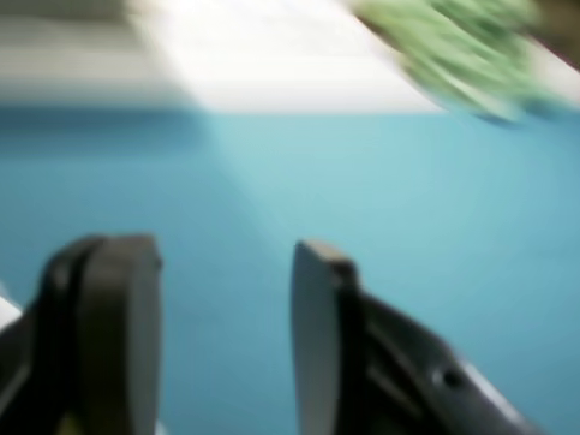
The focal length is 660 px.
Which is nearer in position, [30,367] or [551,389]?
[30,367]

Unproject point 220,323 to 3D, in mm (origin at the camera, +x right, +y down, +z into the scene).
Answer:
(-49, 73, 444)

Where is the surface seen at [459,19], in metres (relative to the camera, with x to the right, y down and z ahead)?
(0.213, -0.250, 0.911)

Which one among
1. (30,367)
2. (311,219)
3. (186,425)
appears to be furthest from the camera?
(311,219)

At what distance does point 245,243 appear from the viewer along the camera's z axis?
51.8 cm

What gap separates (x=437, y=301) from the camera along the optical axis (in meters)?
0.525

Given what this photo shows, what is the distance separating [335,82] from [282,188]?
23.4cm

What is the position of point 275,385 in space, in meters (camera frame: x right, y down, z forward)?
(-0.010, 0.108, 0.415)

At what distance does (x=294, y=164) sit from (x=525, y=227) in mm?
224

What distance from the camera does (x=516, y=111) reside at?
33.31 inches

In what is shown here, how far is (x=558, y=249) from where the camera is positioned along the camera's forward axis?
631mm

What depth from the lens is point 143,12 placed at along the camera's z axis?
2.540 ft

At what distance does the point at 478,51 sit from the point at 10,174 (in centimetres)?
61.6

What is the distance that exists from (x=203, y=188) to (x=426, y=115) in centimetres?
32.0

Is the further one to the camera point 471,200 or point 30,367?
point 471,200

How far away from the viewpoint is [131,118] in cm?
61.0

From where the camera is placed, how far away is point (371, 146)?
2.247 ft

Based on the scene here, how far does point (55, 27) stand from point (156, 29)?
11.3cm

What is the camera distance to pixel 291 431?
1.279 ft

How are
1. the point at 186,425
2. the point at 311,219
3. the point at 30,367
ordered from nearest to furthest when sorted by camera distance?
the point at 30,367, the point at 186,425, the point at 311,219

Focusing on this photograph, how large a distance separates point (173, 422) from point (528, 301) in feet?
1.065

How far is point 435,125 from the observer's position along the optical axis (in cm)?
76.1
